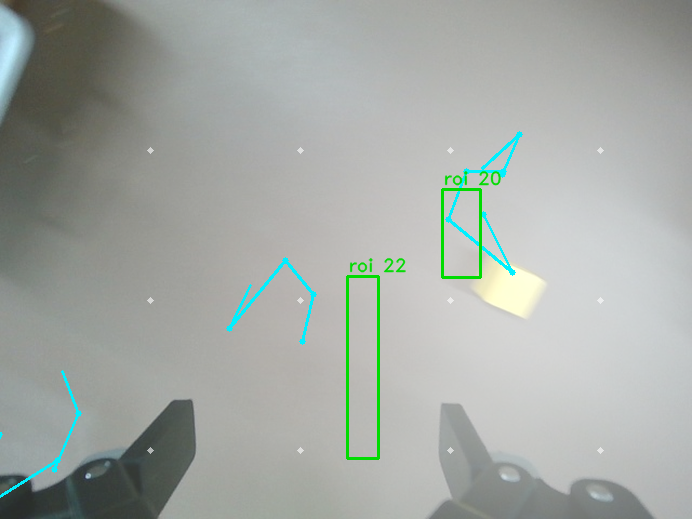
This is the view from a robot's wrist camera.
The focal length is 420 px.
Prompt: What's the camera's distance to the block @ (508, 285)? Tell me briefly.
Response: It's roughly 462 mm from the lens.

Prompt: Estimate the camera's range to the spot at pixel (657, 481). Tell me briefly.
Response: It's about 562 mm away.

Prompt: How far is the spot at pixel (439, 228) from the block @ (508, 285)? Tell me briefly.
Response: approx 103 mm

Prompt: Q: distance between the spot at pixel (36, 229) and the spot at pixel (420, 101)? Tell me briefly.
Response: Close to 490 mm.

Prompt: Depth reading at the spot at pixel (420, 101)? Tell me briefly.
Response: It's 470 mm away.

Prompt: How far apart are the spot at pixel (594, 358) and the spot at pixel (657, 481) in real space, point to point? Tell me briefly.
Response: Roughly 207 mm in a straight line.

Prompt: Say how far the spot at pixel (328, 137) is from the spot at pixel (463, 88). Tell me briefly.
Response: Just about 161 mm.

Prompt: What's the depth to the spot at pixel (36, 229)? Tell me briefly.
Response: It's 513 mm away.

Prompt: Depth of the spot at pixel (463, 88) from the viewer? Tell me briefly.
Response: Maybe 466 mm.

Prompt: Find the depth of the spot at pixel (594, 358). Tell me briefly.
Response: 528 mm from the camera.

